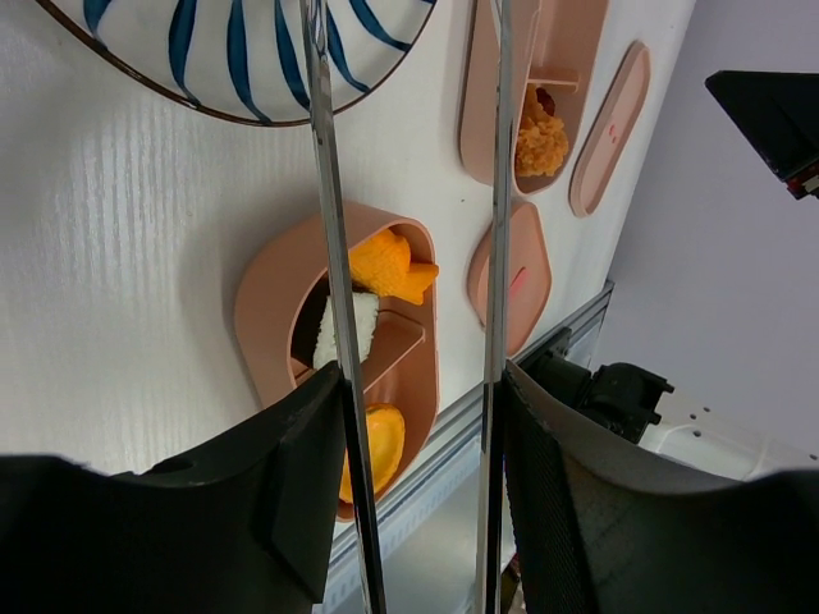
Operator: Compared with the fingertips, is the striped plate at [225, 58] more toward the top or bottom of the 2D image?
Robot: The striped plate at [225, 58] is nearer the top of the 2D image than the fingertips.
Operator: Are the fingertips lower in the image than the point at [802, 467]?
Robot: No.
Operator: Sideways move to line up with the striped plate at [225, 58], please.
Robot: Best guess: 2.7 in to the left.
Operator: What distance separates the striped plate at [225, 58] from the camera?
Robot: Looks like 6.7 in.
